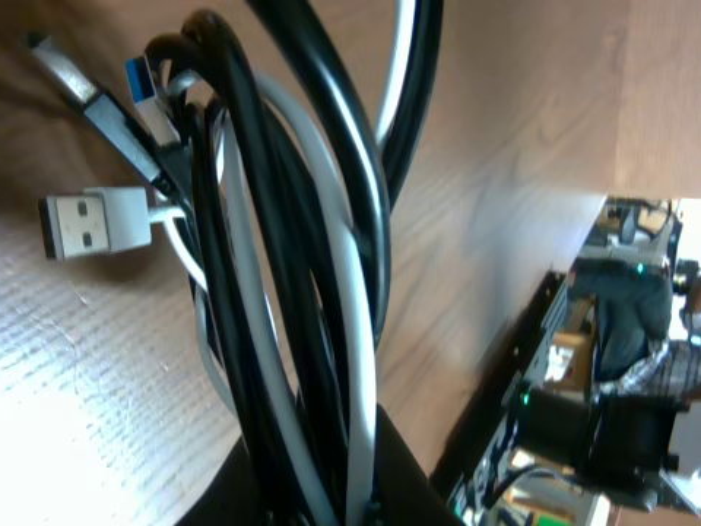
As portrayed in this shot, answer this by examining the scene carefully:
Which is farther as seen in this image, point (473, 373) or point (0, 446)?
point (473, 373)

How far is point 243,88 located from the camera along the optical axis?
68 millimetres

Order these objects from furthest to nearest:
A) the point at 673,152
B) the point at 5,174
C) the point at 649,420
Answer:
the point at 673,152
the point at 649,420
the point at 5,174

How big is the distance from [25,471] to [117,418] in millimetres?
29

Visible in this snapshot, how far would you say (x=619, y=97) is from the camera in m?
0.781

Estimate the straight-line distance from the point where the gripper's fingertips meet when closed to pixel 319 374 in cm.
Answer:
2.9

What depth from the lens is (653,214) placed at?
3326mm

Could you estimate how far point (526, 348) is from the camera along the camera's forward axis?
20.11 inches

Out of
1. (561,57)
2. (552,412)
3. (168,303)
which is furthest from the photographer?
(561,57)

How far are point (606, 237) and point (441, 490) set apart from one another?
11.509 feet

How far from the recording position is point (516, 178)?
44.3 centimetres

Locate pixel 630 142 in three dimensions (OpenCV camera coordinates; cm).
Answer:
(46.5, -20.1, 81.4)

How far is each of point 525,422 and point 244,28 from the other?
0.417m

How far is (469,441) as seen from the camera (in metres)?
0.433

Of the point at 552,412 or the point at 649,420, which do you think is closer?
the point at 649,420

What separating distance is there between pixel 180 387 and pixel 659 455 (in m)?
0.365

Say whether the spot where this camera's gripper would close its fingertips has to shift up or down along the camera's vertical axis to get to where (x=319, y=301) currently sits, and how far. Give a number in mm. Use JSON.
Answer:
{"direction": "up", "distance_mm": 28}

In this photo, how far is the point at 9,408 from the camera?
12.7 cm

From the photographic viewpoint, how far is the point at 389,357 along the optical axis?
1.005 ft

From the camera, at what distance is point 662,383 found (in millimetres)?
1797

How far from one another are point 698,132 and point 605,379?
1.384 metres

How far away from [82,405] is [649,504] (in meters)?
0.413

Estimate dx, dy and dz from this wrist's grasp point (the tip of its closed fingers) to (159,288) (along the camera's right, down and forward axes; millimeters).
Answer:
(-60, -25, 66)

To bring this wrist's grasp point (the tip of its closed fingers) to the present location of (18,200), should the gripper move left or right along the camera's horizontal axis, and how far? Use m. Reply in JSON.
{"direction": "left", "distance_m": 0.082}

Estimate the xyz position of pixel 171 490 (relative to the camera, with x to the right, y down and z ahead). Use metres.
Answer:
(-0.070, 0.089, 0.180)

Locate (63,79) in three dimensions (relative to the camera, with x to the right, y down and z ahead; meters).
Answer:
(-0.075, -0.048, 0.119)

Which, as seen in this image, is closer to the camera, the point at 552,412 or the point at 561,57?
the point at 552,412
